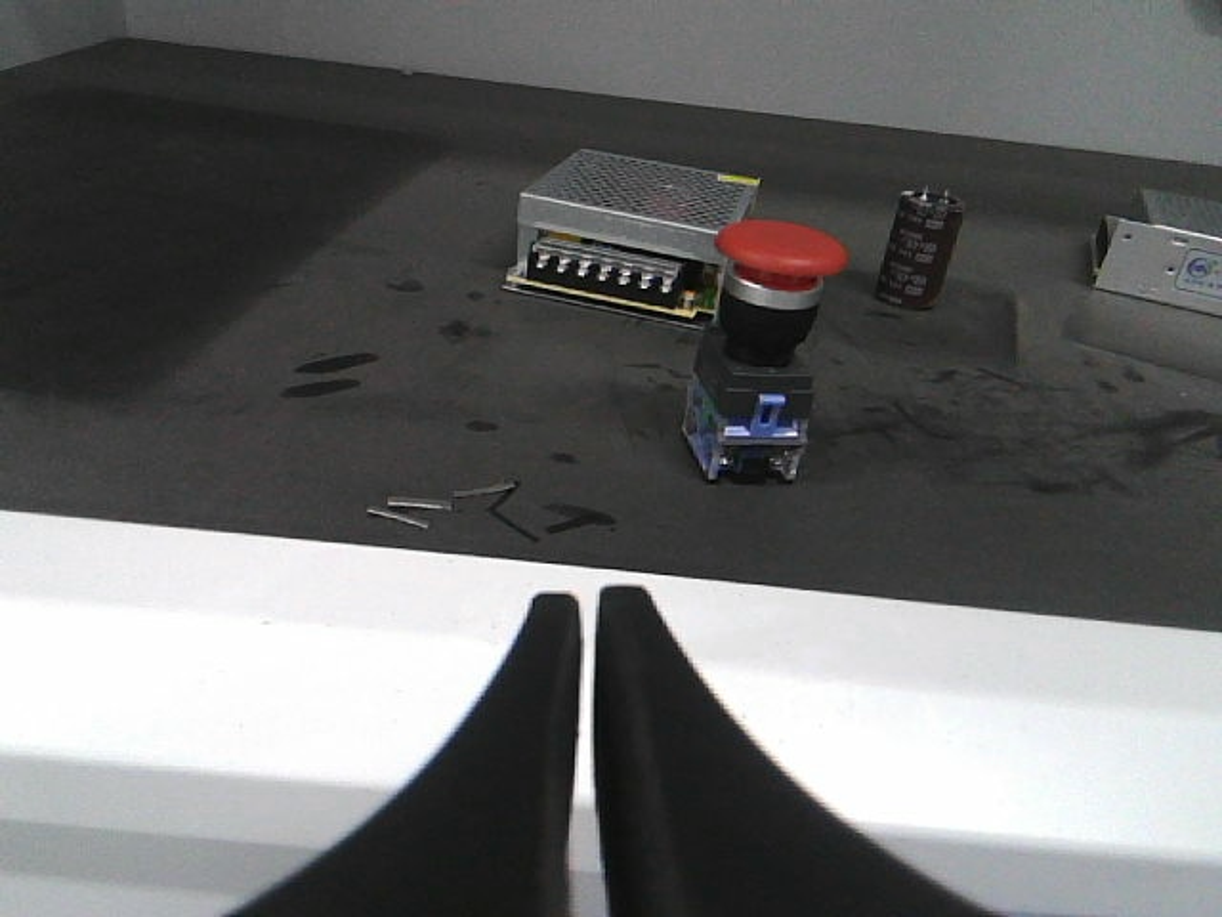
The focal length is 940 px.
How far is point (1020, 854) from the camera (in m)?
0.173
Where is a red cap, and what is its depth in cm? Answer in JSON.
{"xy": [783, 256], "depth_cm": 26.8}
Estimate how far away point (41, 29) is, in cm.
75.4
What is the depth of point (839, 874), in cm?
6.3
